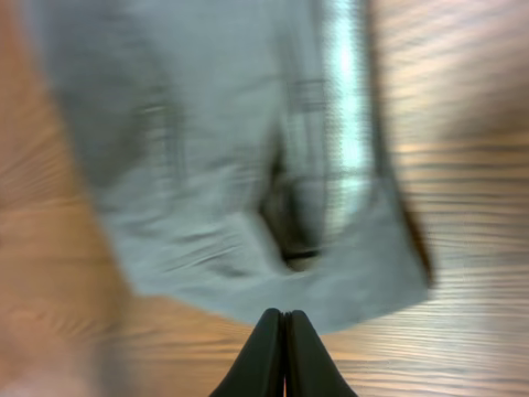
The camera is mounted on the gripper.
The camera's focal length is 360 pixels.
From the wrist camera view, is the grey fabric @ column 187, row 77 on the gripper's left side? Write 1 for yes and 0 for no. -> 1
In the gripper's own frame, where vertically is the grey fabric @ column 187, row 77 compared with the gripper's line of pointing, in centimeters? -> 4.2 up
How much approach distance remains between the fingertips and the grey fabric @ column 187, row 77, in centimeters? -> 20.3
